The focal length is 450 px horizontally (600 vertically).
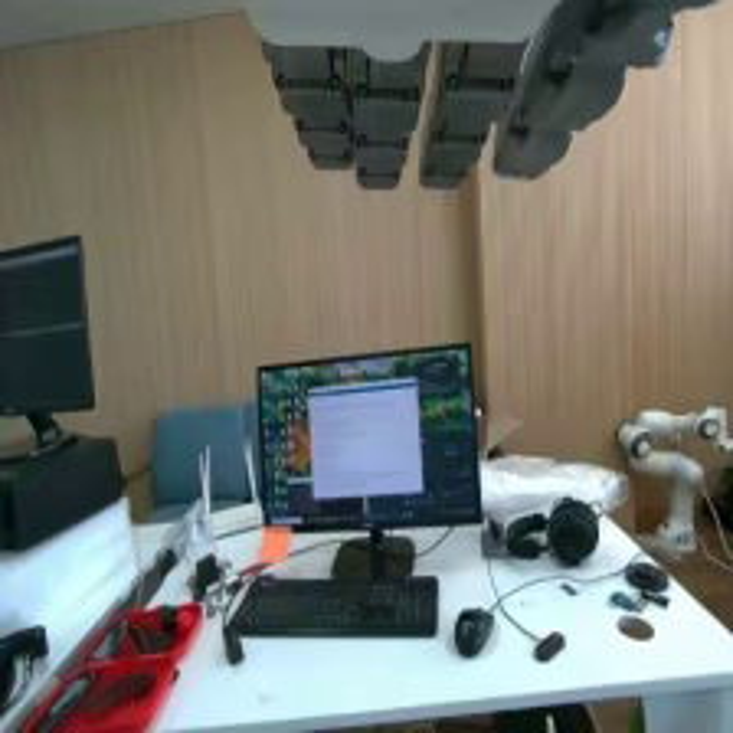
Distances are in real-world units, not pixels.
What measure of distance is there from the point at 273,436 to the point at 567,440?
1.987 meters

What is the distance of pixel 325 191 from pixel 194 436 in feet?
4.338

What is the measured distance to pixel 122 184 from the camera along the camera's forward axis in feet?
8.962

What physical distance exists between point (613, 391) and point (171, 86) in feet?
9.700

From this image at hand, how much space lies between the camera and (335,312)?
2740 millimetres

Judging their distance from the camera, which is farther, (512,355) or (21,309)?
(512,355)

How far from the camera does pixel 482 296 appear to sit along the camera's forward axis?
254.7 centimetres

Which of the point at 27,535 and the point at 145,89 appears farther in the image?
the point at 145,89

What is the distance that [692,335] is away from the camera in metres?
2.594

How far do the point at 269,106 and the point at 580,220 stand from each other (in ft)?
6.191

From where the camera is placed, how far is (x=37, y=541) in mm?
1024

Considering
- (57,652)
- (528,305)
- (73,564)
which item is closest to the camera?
(57,652)

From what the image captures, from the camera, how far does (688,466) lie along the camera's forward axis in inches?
92.10

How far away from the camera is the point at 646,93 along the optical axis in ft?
8.318

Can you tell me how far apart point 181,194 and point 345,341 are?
120.5 centimetres

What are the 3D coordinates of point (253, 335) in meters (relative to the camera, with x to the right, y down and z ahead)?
(-0.720, -0.136, 2.747)

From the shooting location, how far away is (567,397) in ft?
8.379

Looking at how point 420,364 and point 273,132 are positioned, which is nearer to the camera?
point 420,364

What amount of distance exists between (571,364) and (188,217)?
2361 mm

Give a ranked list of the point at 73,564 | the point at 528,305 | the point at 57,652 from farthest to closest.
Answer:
the point at 528,305
the point at 73,564
the point at 57,652

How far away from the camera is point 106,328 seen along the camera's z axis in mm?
2753

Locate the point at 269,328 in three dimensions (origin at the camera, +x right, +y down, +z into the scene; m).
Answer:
(-0.619, -0.166, 2.745)

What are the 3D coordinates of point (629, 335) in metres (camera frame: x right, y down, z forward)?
(1.490, -0.128, 2.567)
